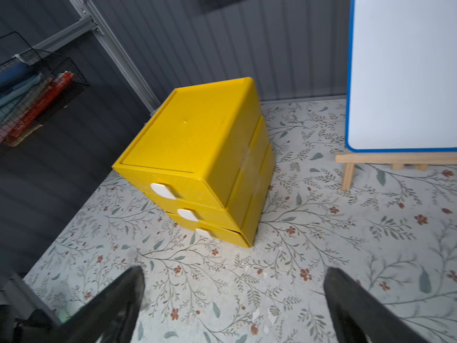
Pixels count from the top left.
What's the fingertip-to-target distance if the target is the bottom drawer at (243, 239) (mm)? Tell me briefly.
Distance is 269 mm.
